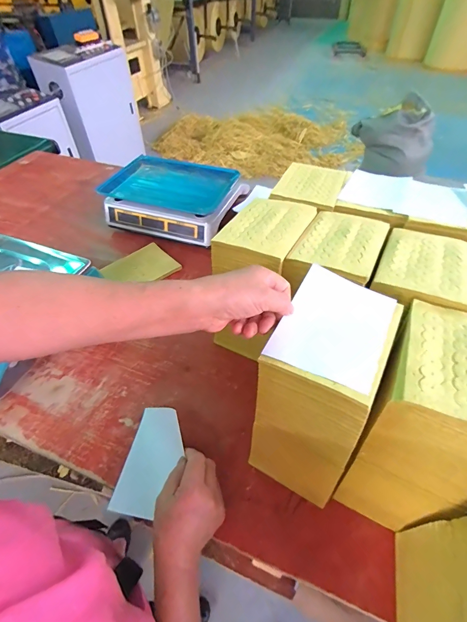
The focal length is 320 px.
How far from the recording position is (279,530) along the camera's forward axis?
1.364 feet

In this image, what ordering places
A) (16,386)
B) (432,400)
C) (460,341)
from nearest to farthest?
(432,400), (460,341), (16,386)

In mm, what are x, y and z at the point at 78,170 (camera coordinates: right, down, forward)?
(-542, -492, 1105)

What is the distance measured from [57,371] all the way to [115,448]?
0.199m

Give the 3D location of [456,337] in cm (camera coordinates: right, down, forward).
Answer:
(24.6, 3.0, 34.8)

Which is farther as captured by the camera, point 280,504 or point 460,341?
point 280,504

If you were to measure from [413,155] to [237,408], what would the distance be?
2.141 m

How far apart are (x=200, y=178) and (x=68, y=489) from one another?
1.259m

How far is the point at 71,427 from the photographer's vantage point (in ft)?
1.688

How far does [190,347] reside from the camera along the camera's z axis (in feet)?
2.000

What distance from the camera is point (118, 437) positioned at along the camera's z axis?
50.4 centimetres

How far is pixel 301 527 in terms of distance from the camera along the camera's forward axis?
41.4 centimetres

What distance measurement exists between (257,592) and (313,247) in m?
1.152

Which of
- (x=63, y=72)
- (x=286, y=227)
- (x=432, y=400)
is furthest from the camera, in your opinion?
(x=63, y=72)

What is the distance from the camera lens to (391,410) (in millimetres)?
307

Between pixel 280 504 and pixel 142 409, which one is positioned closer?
pixel 280 504

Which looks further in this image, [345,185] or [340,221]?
[345,185]

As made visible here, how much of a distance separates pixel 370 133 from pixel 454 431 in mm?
2230

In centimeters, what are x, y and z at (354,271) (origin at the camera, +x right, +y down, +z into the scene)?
(16.3, -5.3, 42.5)

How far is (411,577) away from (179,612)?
0.259 meters

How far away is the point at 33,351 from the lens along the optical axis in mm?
289

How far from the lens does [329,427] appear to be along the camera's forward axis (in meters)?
0.342

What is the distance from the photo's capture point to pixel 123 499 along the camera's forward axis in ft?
1.446
